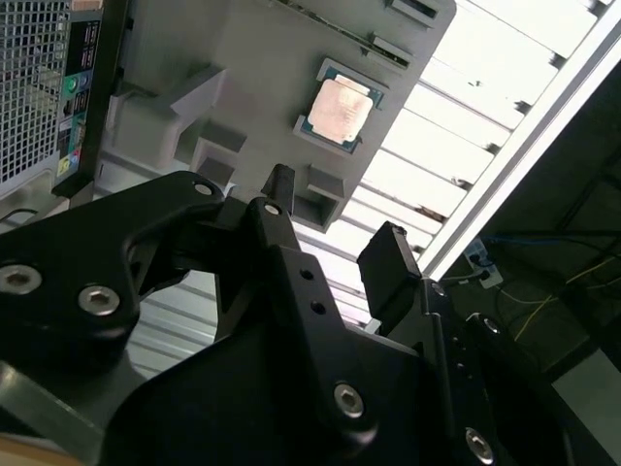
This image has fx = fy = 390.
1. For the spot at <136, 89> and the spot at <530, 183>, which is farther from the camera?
The spot at <530, 183>
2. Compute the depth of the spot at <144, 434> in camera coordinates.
Roughly 5.2 cm
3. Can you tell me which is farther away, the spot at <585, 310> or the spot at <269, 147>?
The spot at <585, 310>
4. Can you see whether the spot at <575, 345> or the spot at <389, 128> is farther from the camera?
The spot at <575, 345>
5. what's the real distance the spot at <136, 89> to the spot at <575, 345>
Roughly 188.8 cm
